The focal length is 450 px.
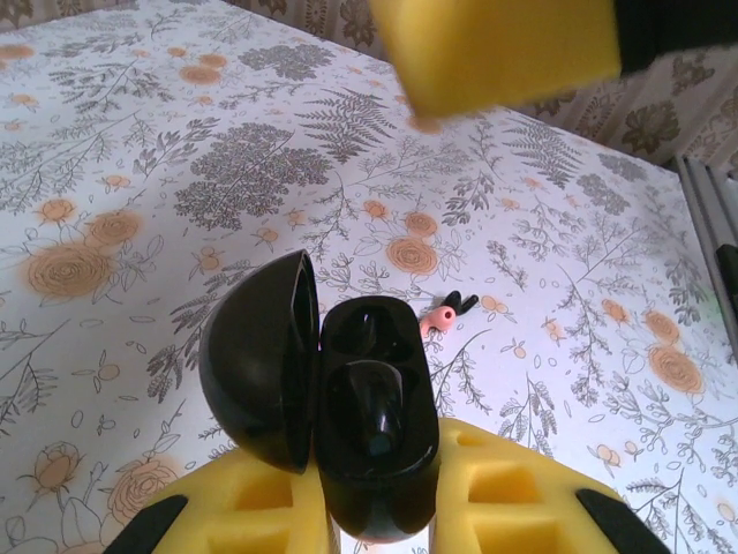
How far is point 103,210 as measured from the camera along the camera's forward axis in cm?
29.8

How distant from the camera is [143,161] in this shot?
0.34 m

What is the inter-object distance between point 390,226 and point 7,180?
0.870ft

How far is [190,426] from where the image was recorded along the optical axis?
214mm

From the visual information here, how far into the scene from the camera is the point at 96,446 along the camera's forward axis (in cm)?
19.8

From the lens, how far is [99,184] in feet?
1.03

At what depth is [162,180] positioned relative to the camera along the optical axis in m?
0.33

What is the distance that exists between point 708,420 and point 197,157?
0.41 metres

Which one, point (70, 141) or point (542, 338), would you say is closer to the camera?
point (542, 338)

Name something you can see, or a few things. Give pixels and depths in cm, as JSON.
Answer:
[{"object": "table", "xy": [173, 173], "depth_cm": 34.0}, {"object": "case", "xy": [375, 427], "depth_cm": 6.4}, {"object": "earbuds", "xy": [447, 312], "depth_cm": 28.0}, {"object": "lid", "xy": [260, 358], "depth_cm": 6.4}]

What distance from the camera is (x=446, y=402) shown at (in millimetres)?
255

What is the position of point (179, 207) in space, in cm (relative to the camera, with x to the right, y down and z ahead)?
(-13.7, -5.0, 31.6)

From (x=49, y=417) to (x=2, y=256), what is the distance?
0.11 metres

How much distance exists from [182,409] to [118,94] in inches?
12.68

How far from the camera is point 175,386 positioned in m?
0.23

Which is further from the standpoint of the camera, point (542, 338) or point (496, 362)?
point (542, 338)

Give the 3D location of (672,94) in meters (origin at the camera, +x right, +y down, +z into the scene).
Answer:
(0.375, -0.229, 0.556)

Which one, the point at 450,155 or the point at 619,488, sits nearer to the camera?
the point at 619,488
